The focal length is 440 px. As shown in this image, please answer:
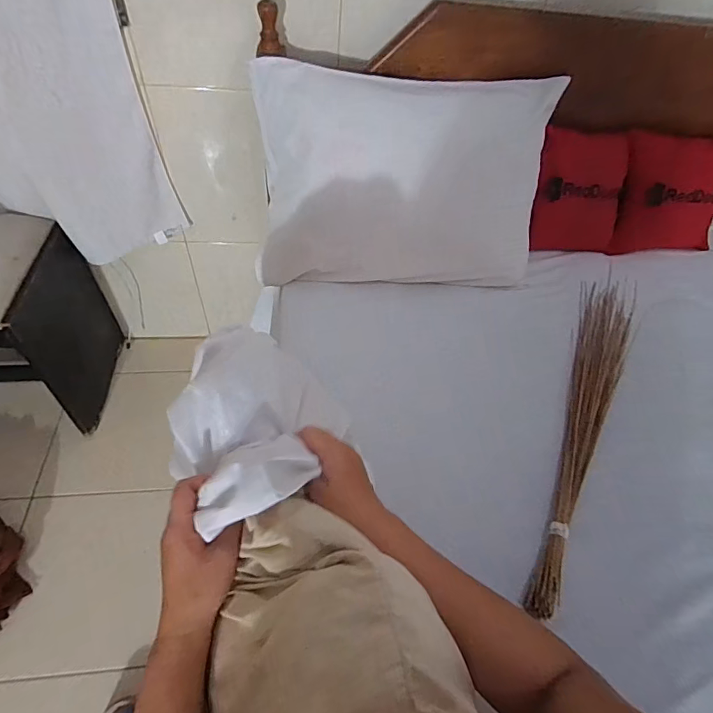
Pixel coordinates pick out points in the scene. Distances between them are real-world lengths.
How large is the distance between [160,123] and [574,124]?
88.9cm

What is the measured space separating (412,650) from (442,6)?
0.973 meters

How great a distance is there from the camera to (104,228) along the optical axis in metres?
1.104

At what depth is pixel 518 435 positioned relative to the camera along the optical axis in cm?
74.5

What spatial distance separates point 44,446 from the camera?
120.4 centimetres

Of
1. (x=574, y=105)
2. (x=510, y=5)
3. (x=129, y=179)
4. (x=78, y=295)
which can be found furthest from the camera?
(x=78, y=295)

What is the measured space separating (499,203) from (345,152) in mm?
319

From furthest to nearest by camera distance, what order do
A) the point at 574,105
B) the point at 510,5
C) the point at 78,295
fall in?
the point at 78,295
the point at 574,105
the point at 510,5

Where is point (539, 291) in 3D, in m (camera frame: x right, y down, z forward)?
(0.404, -0.145, 0.980)

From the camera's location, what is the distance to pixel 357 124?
754 millimetres

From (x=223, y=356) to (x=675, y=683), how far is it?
969mm

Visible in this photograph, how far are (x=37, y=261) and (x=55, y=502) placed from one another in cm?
61.2

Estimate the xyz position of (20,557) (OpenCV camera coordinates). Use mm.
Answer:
(-787, 471, 1038)

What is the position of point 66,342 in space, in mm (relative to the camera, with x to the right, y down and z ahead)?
(-730, -34, 1112)

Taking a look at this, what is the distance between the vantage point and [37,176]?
954mm

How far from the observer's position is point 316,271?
90.2 cm

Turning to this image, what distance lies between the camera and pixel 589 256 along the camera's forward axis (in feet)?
3.415

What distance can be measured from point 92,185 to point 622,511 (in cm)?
136.6

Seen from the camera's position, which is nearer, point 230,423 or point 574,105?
point 230,423

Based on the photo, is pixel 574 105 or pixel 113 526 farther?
pixel 113 526

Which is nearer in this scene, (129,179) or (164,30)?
(164,30)

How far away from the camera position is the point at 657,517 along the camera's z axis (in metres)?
0.858

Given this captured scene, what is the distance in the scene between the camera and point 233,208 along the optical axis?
114.5 centimetres
